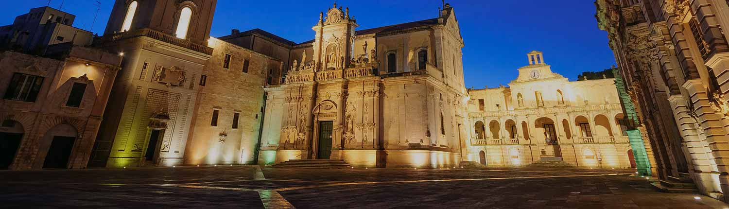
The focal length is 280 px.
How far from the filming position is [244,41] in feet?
96.6

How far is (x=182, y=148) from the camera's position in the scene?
1995 cm

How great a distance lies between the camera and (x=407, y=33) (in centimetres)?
2912

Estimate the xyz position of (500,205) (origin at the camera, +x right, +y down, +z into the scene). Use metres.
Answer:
(2.24, 1.67, 4.66)

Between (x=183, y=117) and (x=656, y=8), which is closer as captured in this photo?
(x=656, y=8)

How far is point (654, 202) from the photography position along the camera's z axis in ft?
16.9

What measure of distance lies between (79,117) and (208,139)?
8.34 meters

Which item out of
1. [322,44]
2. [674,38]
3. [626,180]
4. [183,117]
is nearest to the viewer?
[674,38]

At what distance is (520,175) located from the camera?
1373 centimetres

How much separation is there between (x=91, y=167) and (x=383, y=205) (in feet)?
63.7

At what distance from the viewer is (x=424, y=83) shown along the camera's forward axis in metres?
22.3

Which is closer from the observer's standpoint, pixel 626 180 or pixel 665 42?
pixel 665 42

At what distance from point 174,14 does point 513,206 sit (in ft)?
79.9

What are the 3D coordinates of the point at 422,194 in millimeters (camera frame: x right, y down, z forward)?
(1234, 1931, 6066)

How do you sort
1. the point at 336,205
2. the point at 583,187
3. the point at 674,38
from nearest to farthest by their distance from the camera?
the point at 336,205
the point at 674,38
the point at 583,187

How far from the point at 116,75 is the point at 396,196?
20174 millimetres

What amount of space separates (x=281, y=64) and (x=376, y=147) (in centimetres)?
1411

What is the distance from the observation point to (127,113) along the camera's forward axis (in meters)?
17.5

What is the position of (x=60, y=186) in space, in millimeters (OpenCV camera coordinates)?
(-6572, 1784, 6133)

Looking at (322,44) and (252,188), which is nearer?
(252,188)

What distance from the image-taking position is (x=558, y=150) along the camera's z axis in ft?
105

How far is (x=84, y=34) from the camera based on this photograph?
96.9 ft

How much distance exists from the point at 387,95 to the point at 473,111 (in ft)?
69.1
